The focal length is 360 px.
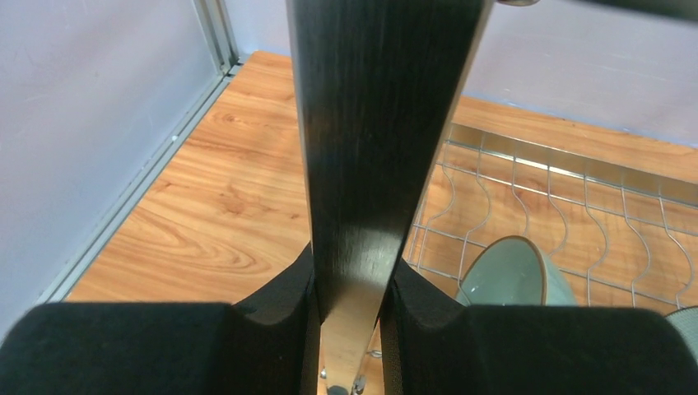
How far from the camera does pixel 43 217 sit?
360mm

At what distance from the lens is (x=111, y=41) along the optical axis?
0.383 metres

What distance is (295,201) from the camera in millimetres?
412

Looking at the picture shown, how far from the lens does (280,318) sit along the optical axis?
0.209ft

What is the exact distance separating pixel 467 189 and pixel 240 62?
414mm

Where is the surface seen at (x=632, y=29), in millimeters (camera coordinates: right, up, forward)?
(311, 193, 394)

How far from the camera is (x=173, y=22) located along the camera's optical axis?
45.9 cm

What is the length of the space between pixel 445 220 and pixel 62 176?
1.361 ft

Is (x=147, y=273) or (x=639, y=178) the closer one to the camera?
(x=147, y=273)

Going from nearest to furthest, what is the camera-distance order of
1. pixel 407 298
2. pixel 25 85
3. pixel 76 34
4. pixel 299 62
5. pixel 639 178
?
pixel 299 62 → pixel 407 298 → pixel 25 85 → pixel 76 34 → pixel 639 178

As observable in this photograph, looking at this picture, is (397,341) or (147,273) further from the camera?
(147,273)

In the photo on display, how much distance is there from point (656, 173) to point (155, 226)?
613 millimetres

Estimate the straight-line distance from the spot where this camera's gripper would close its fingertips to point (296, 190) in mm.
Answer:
282

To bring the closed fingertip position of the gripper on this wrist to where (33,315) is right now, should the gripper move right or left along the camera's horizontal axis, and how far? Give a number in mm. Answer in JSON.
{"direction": "left", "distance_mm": 30}

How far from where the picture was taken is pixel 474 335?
3.9 centimetres

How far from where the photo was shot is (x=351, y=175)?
6.2 centimetres

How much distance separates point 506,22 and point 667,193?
289mm

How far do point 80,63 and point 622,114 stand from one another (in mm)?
651

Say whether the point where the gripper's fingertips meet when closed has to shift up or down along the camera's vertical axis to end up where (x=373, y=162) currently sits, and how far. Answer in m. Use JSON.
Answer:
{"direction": "up", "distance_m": 0.025}

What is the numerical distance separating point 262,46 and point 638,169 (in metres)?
0.562

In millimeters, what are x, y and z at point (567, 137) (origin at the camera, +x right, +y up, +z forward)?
(291, 88, 483)

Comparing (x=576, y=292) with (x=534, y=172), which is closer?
(x=576, y=292)

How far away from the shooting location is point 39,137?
1.111 ft

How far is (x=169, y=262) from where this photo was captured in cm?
36.7

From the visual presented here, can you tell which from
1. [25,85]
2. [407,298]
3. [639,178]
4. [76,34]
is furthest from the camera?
[639,178]

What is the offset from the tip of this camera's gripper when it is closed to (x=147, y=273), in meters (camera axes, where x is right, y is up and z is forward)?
(-0.211, -0.055, 0.210)

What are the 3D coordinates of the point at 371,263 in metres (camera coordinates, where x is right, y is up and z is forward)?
(0.004, -0.015, 0.084)
